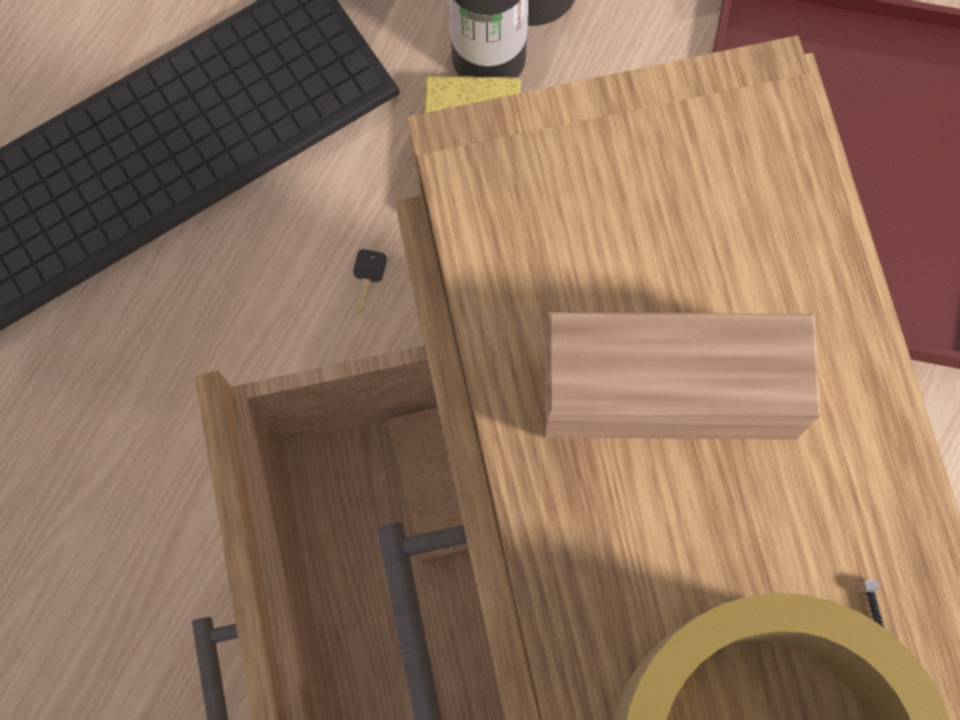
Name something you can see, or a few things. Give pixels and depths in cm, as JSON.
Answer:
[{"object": "key", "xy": [368, 272], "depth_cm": 102.0}]

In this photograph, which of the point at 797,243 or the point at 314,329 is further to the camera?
the point at 314,329

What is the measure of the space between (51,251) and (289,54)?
0.792ft

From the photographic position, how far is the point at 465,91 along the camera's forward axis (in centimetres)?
102.9

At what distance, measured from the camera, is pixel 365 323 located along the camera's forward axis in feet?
3.322

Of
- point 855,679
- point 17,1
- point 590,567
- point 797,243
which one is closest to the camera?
point 855,679

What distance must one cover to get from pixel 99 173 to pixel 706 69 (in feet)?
2.155

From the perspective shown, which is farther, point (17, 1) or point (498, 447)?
point (17, 1)

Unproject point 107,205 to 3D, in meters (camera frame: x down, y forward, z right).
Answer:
(-0.119, 1.024, -0.287)

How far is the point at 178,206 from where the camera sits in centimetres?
102.6

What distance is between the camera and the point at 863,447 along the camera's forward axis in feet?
1.516

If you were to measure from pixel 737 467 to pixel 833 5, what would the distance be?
71.9 centimetres

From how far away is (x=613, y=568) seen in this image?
0.452m

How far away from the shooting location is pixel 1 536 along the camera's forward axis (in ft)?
3.194

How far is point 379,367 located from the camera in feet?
2.269

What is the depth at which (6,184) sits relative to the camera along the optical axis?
103.0 cm

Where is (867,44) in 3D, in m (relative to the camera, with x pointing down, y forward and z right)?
(-0.253, 1.065, 0.311)

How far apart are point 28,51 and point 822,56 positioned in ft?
2.106
